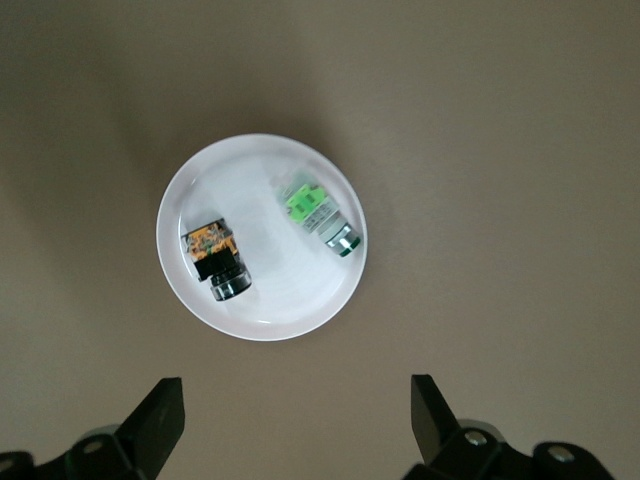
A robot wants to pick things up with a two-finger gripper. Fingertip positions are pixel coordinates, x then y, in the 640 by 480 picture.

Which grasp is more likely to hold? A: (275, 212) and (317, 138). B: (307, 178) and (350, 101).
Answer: A

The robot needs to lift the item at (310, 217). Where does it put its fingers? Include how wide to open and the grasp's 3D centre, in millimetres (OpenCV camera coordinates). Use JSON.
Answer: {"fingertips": [[272, 210], [374, 219]], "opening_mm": 90, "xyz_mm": [0, -23, 341]}

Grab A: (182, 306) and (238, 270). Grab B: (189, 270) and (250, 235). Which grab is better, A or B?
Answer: B

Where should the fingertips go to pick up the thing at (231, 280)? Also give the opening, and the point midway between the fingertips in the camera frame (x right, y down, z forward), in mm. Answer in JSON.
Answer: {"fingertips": [[192, 268], [250, 246]], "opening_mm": 59, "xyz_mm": [-92, 15, 353]}

